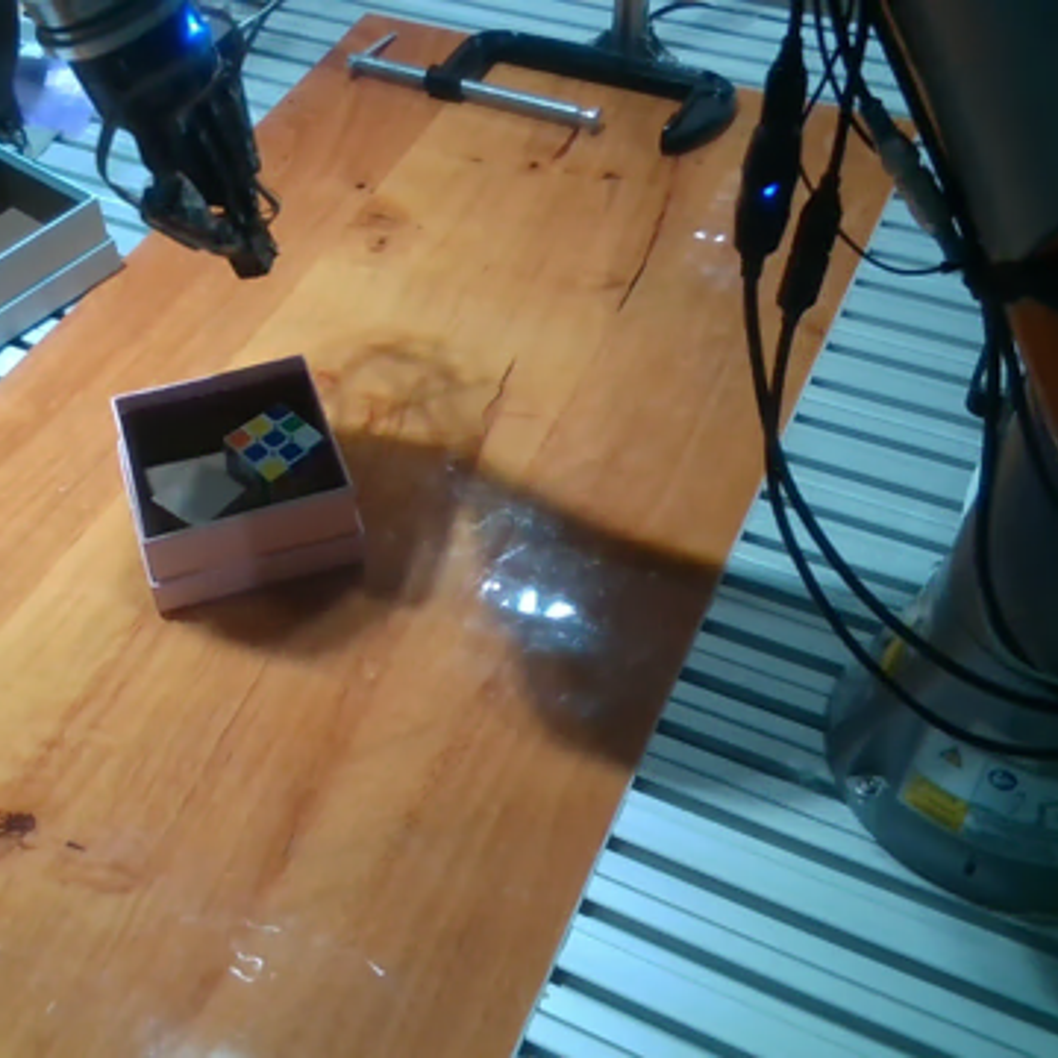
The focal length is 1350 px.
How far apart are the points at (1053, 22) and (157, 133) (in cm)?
45.5
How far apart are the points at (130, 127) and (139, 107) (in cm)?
1.5
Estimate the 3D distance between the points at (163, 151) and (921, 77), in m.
0.403
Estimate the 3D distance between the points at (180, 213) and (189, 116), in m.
0.060
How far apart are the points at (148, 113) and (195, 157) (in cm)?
4.4
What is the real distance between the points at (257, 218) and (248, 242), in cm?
1.9
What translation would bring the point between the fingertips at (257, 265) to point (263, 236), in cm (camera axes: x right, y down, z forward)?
0.5, -1.6, -1.2
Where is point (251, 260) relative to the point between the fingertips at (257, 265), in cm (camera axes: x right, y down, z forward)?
-0.1, 0.1, -2.1
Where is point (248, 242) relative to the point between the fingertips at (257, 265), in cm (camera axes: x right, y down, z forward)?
-0.2, -0.8, -2.9
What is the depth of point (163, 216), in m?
0.739
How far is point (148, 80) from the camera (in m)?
0.707
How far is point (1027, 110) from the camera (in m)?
0.463
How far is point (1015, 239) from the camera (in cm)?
48.7
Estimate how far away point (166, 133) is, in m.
0.732
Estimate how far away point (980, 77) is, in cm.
46.9
